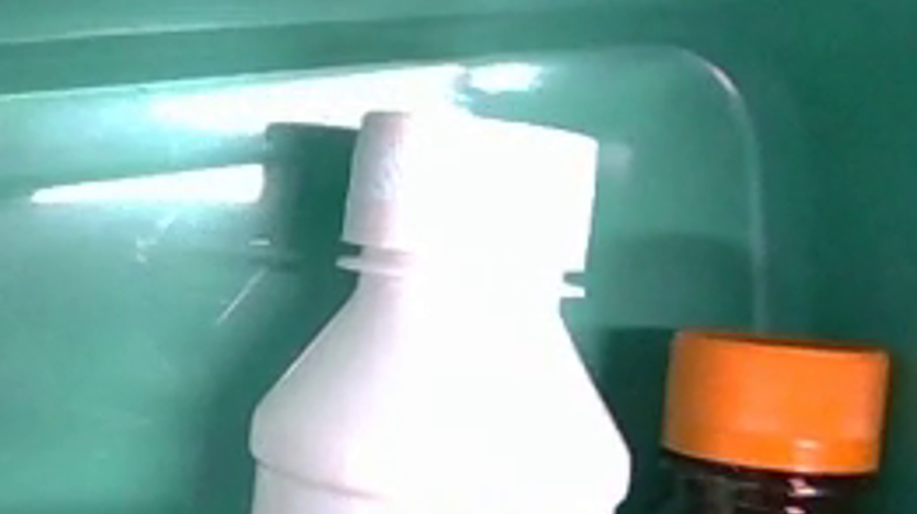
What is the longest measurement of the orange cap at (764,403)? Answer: ~0.026 m
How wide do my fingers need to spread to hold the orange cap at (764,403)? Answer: ~0.016 m
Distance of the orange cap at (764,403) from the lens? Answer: ~0.172 m
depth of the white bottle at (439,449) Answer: ~0.144 m
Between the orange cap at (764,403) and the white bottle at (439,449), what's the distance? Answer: ~0.049 m
